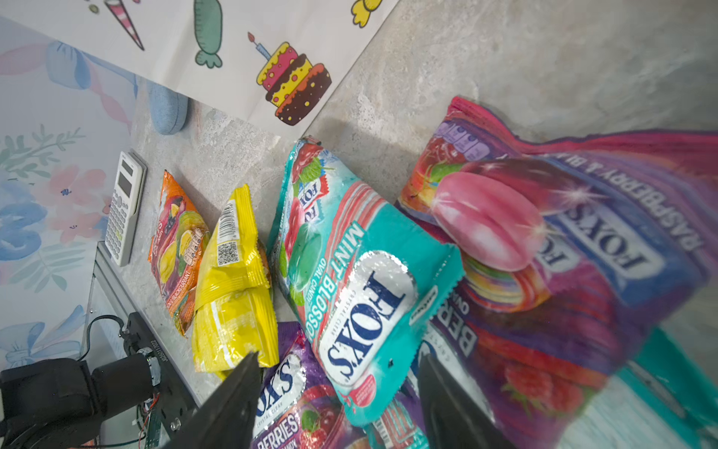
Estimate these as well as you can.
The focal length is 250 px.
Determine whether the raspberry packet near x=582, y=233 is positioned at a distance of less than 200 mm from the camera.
yes
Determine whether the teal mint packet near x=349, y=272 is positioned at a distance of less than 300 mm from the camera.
yes
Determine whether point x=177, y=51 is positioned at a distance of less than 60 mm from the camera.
no
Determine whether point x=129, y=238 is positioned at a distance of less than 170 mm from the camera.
no
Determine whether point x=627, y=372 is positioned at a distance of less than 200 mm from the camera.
yes
